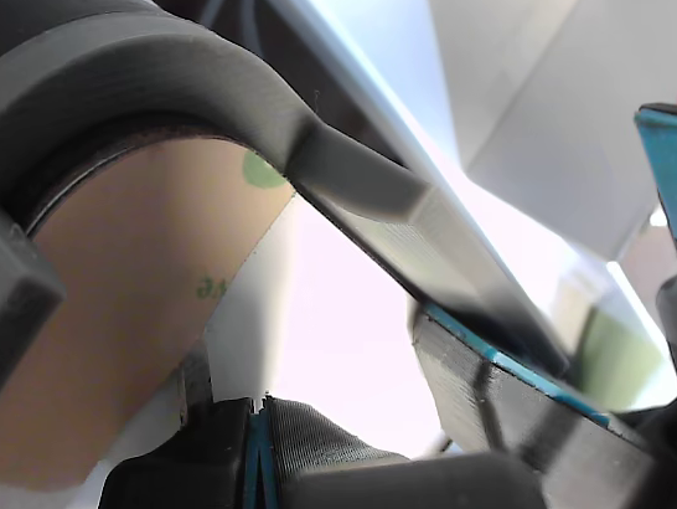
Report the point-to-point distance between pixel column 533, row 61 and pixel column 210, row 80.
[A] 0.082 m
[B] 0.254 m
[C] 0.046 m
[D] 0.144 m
[B]
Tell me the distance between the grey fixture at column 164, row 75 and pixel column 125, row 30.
0.007 m
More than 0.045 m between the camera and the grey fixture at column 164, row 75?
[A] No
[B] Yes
[B]
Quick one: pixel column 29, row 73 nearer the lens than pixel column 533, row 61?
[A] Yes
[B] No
[A]
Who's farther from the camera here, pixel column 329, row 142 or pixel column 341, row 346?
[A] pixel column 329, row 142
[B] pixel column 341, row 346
[B]
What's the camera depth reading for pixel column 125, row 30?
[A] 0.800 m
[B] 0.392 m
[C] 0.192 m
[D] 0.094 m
[D]
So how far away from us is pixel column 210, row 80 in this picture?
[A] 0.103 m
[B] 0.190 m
[A]
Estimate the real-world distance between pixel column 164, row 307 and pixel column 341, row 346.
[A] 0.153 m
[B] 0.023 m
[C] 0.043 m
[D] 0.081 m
[C]
